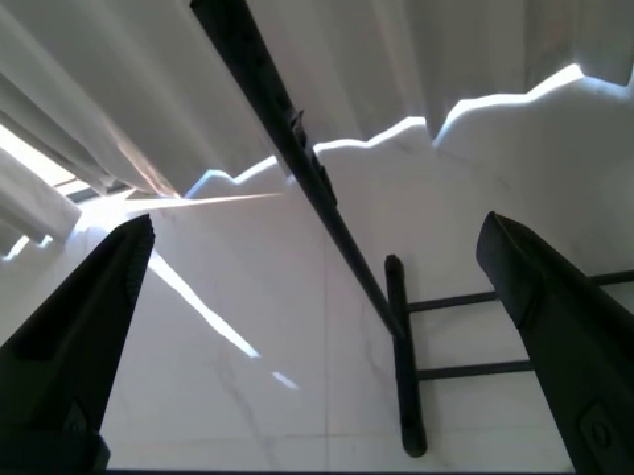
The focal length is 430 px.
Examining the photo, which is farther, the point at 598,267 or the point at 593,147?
the point at 593,147

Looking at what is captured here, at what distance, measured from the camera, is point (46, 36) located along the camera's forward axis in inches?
37.60

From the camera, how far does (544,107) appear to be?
1.100m

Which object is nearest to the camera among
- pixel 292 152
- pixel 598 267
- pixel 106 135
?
pixel 292 152

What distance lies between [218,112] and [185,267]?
1.480 feet

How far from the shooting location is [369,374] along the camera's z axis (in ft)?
2.895

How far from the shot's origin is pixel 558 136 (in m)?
1.044

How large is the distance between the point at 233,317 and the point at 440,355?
1.648 feet

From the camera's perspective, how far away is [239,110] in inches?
44.83

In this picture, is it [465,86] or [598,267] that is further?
[465,86]

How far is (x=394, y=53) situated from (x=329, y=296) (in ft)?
1.983

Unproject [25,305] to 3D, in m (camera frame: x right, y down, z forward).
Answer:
(-1.008, 0.236, 1.394)

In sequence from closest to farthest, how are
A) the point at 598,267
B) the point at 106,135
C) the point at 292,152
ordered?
the point at 292,152, the point at 598,267, the point at 106,135

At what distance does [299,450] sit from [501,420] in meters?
0.375

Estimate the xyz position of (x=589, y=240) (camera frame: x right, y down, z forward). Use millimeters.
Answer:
(533, 7, 887)

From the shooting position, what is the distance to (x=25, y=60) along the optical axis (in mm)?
1027

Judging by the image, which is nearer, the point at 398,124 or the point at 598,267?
the point at 598,267

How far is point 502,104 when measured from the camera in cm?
114.7

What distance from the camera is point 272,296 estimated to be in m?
1.069

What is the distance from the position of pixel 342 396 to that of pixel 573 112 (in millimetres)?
849

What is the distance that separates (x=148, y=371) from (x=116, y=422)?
0.453 ft

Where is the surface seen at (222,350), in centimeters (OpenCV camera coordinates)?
(-23.2, 27.6, 103.0)

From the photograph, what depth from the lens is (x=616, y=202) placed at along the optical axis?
35.88 inches
